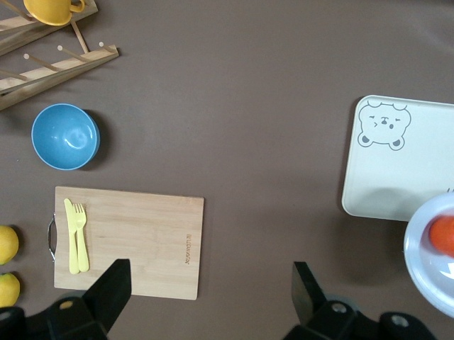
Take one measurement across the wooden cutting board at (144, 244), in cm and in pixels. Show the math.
True span ≈ 32.4 cm
Edges: (57, 237), (200, 249)
Apparent span = √((200 - 57)² + (249 - 237)²) = 144 px
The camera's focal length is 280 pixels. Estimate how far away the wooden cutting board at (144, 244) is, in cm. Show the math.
Depth = focal length · true span / apparent span = 280 · 32.4 / 144 = 63.0 cm
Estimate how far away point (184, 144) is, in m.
0.604
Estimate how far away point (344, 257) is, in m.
0.626
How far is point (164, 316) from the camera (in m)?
0.640
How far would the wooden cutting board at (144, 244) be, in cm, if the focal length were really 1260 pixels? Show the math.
Depth = focal length · true span / apparent span = 1260 · 32.4 / 144 = 283.5 cm
